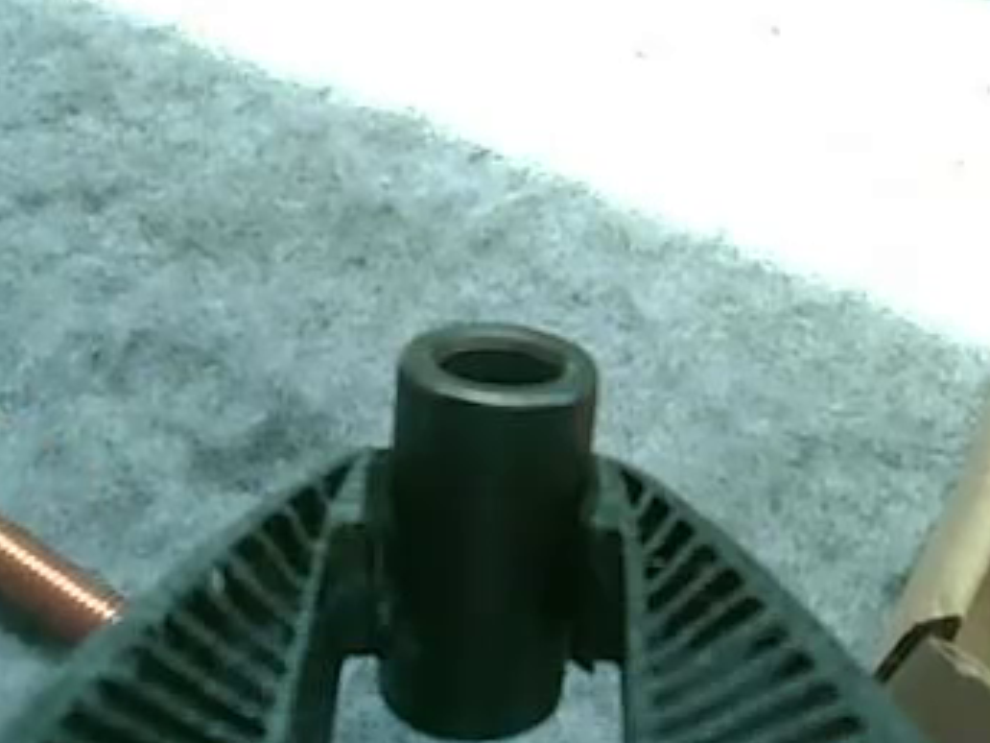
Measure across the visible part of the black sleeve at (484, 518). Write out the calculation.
True span: about 4.1 cm
Endpoints: (459, 741), (507, 324)
Span in pixels = sqrt((507 - 459)^2 + (741 - 324)^2) = 420 px
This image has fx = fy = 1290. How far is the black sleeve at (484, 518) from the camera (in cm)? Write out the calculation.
Depth = focal length * true span / span in pixels = 1290 * 4.1 / 420 = 12.6 cm
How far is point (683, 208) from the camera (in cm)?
24.8
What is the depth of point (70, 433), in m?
0.216
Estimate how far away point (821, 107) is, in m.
0.264
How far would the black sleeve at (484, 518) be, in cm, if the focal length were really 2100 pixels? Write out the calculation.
Depth = focal length * true span / span in pixels = 2100 * 4.1 / 420 = 20.5 cm
